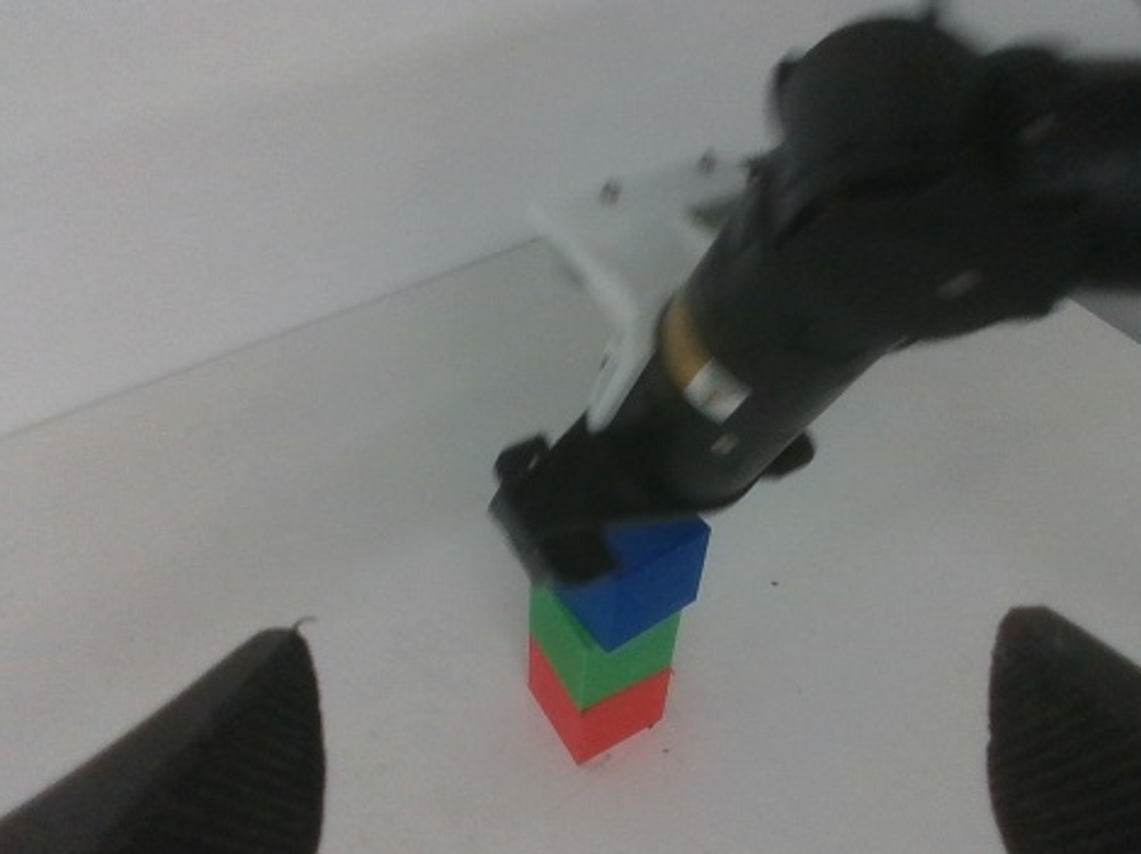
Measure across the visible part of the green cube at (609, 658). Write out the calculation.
Actual span ≈ 5.9 cm
Endpoints: (539, 644), (665, 669)
Apparent span = √((665 − 539)² + (669 − 644)²) = 128 px
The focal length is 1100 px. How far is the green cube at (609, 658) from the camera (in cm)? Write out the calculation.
Distance = focal length × actual span ÷ apparent span = 1100 × 5.9 ÷ 128 = 50.7 cm
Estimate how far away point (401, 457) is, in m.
0.66
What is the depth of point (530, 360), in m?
0.73
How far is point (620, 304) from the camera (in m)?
0.34
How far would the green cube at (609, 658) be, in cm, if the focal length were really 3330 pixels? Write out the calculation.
Distance = focal length × actual span ÷ apparent span = 3330 × 5.9 ÷ 128 = 153.5 cm
